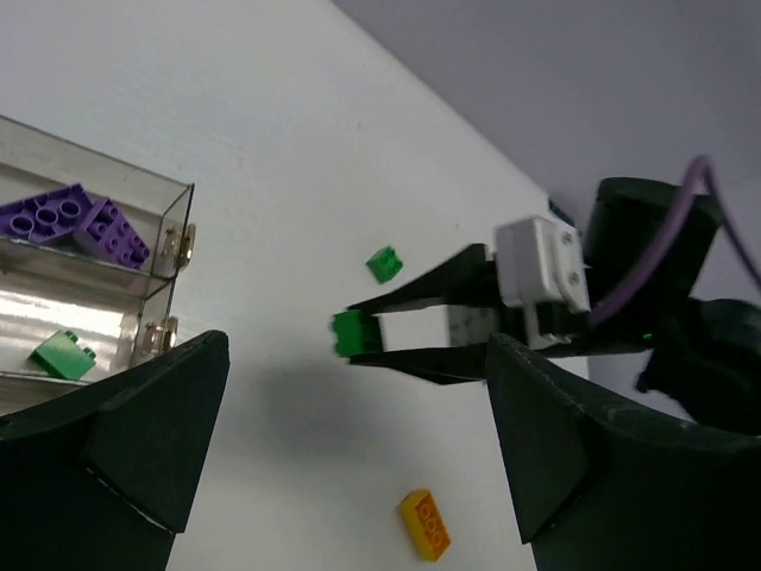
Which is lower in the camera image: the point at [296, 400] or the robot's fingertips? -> The point at [296, 400]
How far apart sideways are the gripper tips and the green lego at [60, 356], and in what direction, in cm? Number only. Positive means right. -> -19.6
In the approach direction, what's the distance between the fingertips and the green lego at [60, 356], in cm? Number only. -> 7.3
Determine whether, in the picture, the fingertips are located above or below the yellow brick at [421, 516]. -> Above
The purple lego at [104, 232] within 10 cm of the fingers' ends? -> No
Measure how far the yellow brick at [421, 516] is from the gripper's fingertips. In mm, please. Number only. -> 403
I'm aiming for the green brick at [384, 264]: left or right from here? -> right
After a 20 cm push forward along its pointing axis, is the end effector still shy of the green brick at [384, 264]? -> Yes
